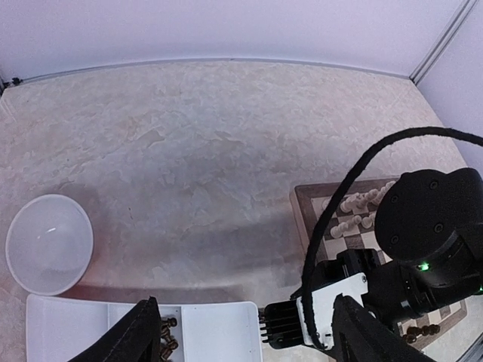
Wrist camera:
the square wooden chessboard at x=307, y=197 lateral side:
Right
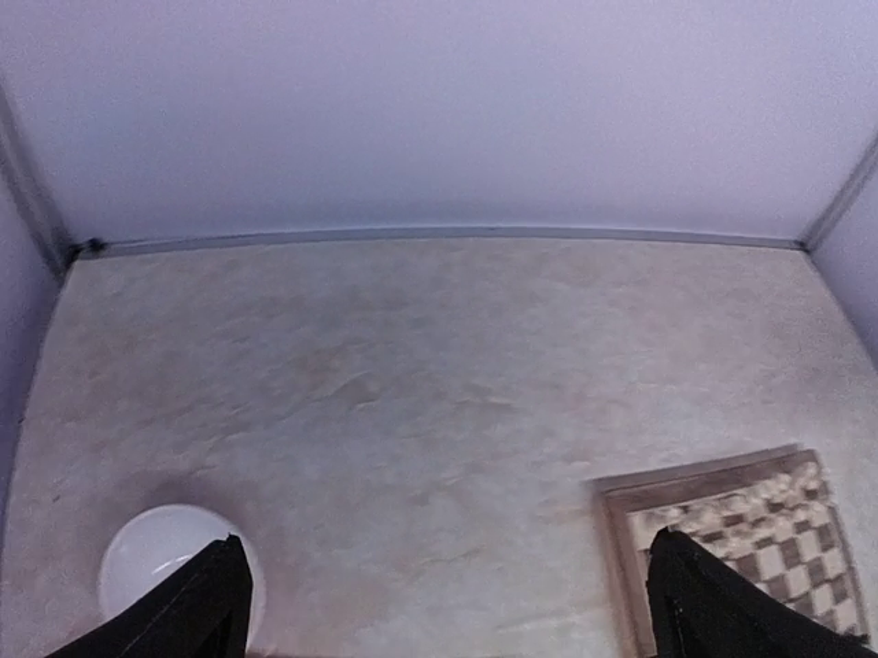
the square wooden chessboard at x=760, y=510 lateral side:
Right
